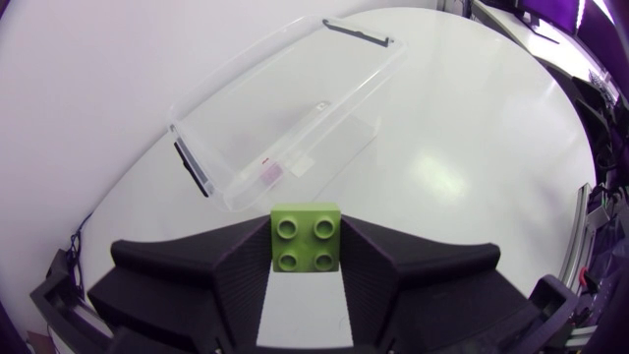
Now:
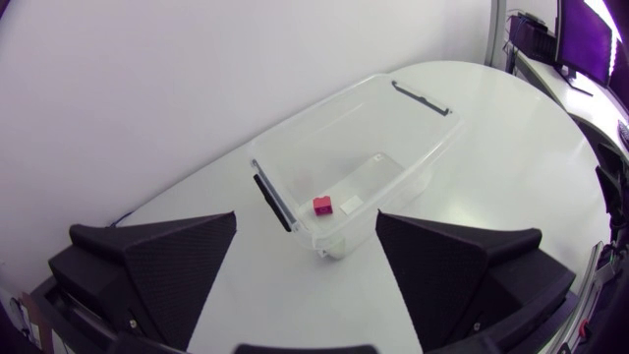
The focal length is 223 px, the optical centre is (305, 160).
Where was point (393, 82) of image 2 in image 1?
[324, 20]
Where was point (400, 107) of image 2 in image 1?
[336, 47]
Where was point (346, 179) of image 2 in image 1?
[288, 134]
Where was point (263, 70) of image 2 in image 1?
[192, 36]
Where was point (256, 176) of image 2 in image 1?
[175, 143]
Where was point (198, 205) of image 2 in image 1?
[145, 189]
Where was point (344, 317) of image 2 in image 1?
[304, 288]
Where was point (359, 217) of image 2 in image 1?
[278, 166]
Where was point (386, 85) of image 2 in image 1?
[317, 24]
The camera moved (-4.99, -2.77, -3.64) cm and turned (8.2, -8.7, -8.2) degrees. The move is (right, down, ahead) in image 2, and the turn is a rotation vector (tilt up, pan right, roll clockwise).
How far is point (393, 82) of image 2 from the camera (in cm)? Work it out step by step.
In image 1: (324, 20)
Lens distortion: too large to triangulate
Depth ≈ 36.0 cm
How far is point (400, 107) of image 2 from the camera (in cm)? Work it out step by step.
In image 1: (336, 47)
Lens distortion: too large to triangulate
Depth ≈ 37.8 cm
